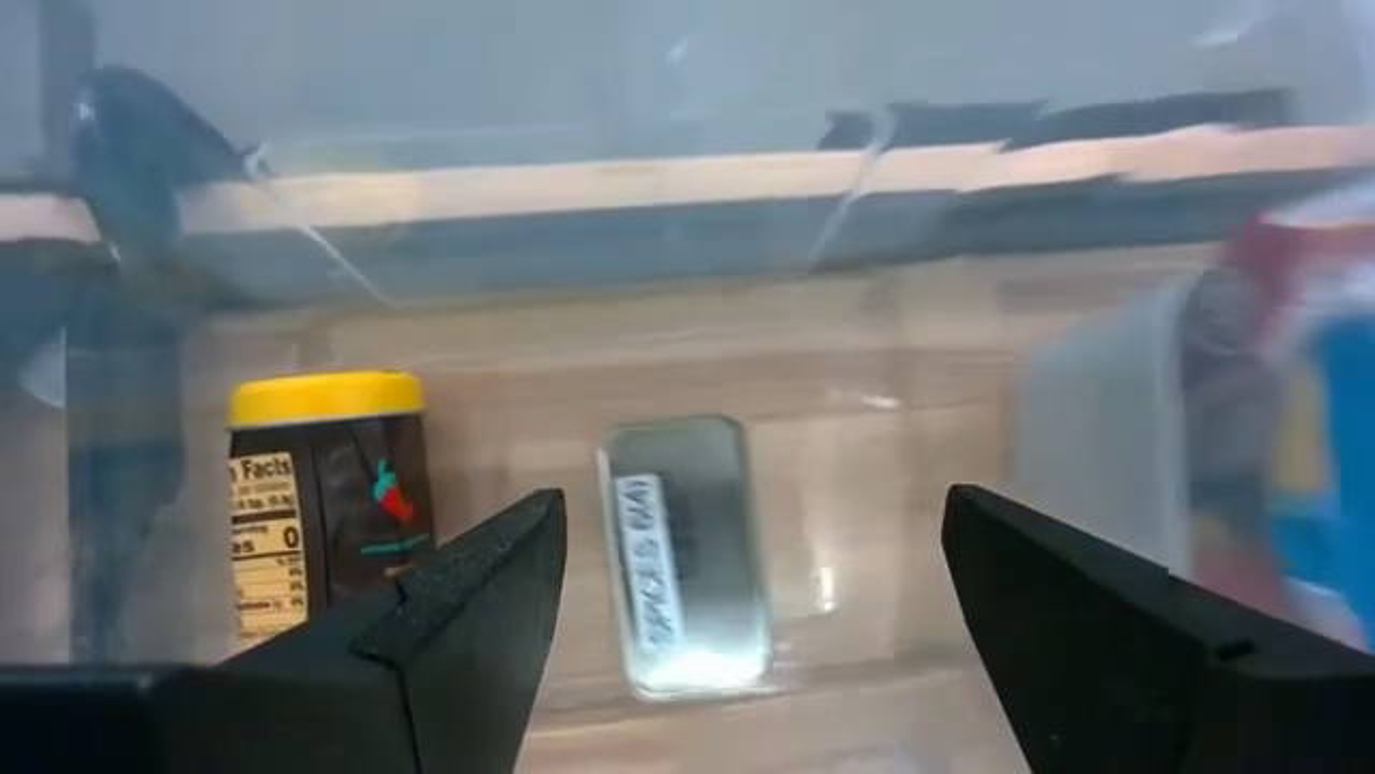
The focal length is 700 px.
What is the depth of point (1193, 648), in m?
0.060
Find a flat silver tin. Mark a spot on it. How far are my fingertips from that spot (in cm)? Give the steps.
Where the fingertips would meet: pixel (758, 515), depth ≈ 11.0 cm
Flat silver tin: pixel (686, 553), depth ≈ 22.7 cm
Forward = object depth - fingertip depth = 22.7 - 11.0 = 11.7 cm
Right of the fingertips ≈ -1.2 cm
Down from the fingertips ≈ 3.3 cm
Total distance = sqrt(forward^2 + right^2 + down^2) = sqrt(11.7^2 + (-1.2)^2 + 3.3^2) = 12.2 cm
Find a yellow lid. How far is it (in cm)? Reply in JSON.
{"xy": [327, 398], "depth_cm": 17.9}
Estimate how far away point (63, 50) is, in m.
0.205
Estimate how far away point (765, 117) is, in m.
0.246
